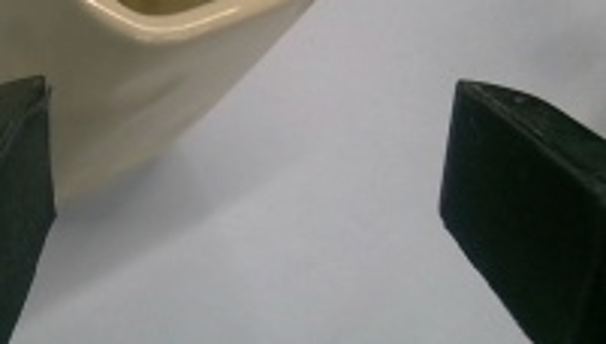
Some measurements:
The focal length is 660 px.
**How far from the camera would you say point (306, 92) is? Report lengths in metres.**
0.300 metres.

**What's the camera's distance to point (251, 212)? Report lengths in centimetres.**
25.7 centimetres.

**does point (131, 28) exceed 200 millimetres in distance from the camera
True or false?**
False.

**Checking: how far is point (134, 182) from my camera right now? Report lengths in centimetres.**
23.2 centimetres.

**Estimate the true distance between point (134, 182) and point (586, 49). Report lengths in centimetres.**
33.9 centimetres.

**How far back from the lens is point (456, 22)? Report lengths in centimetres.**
39.1 centimetres.

